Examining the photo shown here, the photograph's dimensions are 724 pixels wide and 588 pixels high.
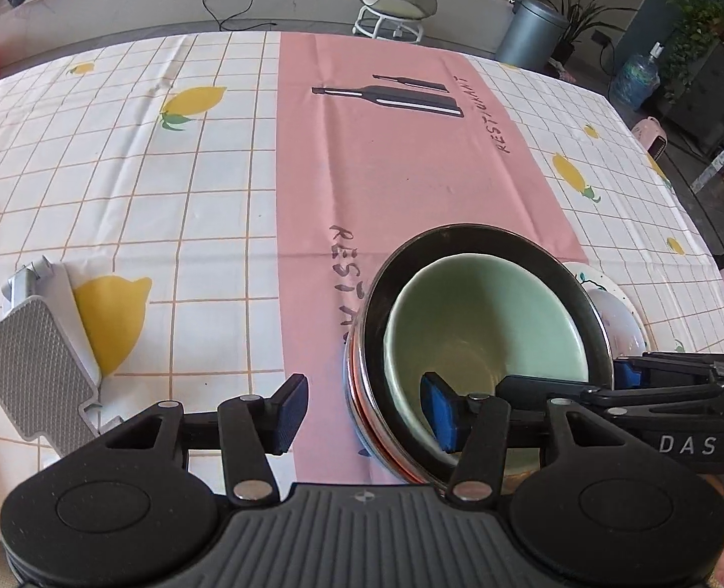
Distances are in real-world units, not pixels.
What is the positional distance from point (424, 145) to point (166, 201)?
9.73 inches

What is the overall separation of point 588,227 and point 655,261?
129mm

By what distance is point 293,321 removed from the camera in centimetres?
23.5

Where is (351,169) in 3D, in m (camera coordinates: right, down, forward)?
(-0.009, -0.108, 0.311)

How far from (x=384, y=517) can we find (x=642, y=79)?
9.359ft

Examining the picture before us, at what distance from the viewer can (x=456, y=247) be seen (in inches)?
6.47

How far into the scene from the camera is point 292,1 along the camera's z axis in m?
1.202

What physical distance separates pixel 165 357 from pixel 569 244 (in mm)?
362

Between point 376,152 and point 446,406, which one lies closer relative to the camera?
point 446,406

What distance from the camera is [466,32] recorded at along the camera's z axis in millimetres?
1428

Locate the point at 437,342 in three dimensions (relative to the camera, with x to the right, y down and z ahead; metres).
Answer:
(0.033, 0.021, 0.161)

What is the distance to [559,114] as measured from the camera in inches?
19.20

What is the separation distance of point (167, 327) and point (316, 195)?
0.151 meters

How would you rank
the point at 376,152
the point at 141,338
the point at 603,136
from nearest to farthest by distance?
the point at 141,338
the point at 376,152
the point at 603,136

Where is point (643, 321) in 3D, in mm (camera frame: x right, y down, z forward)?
(298, 29, 313)

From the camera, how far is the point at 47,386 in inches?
5.65

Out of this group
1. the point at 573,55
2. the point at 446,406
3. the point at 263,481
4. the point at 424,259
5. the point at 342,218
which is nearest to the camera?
the point at 263,481

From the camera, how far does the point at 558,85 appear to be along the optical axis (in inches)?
22.12

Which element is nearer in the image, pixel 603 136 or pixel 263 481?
pixel 263 481

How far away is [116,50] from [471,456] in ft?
1.968

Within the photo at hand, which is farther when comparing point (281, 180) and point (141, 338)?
point (281, 180)

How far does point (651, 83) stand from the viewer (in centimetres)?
163.2

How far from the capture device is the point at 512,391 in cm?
15.1
